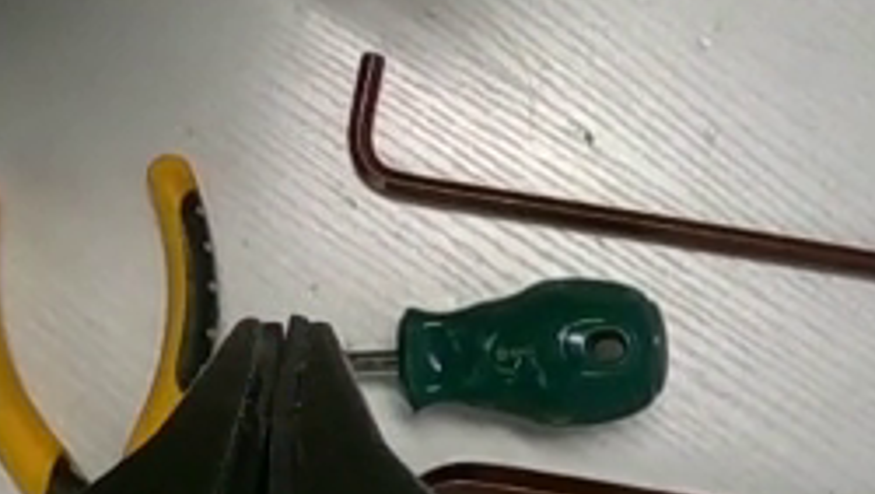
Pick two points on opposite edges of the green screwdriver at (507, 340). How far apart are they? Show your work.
True span ≈ 2.8 cm
Edges: (507, 296), (507, 418)
Span in the image = 418 − 296 = 122 px
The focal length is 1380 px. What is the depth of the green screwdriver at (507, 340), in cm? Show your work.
Depth = focal length × true span ÷ span in the image = 1380 × 2.8 ÷ 122 = 31.7 cm
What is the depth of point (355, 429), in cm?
11.0
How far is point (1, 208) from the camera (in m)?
0.350
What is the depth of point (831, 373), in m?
0.330
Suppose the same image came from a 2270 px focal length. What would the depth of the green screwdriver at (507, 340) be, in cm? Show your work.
Depth = focal length × true span ÷ span in the image = 2270 × 2.8 ÷ 122 = 52.1 cm
